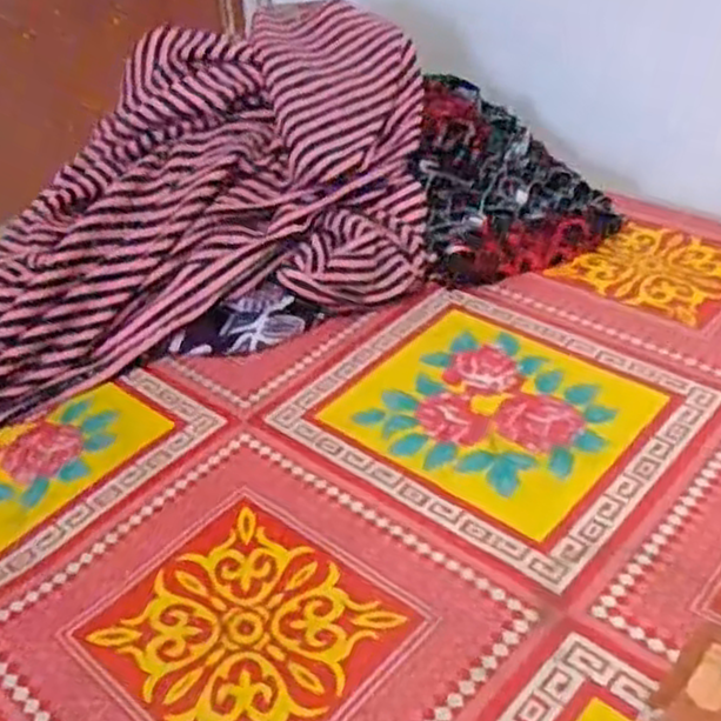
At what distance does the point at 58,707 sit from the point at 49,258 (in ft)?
0.72

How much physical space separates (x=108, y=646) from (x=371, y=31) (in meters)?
0.37

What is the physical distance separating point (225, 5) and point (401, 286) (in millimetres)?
338

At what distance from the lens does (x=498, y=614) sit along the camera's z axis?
302mm

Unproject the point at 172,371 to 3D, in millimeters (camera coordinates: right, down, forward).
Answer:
(-92, 5, 415)

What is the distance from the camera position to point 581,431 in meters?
0.38

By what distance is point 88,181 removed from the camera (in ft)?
1.49

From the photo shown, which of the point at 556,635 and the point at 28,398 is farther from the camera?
the point at 28,398

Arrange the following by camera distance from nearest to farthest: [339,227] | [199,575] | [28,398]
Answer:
[199,575]
[28,398]
[339,227]

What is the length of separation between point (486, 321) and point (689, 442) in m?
0.12

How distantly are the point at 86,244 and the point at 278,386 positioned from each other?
12.1cm

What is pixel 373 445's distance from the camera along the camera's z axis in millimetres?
373

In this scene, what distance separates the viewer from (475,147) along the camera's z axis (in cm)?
50.8

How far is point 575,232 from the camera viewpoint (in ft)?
1.59

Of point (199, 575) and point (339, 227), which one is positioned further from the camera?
point (339, 227)

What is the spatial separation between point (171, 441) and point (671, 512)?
0.21 metres

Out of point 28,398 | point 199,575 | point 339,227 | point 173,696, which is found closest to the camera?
point 173,696

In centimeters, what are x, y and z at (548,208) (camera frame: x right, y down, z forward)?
(10.3, -8.5, 48.9)

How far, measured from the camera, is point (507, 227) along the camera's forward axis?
477 mm

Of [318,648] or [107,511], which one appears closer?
[318,648]

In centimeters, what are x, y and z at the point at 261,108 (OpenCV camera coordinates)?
(-5.4, -13.6, 46.3)

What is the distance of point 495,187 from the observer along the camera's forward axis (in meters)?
0.49

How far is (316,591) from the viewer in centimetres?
31.4
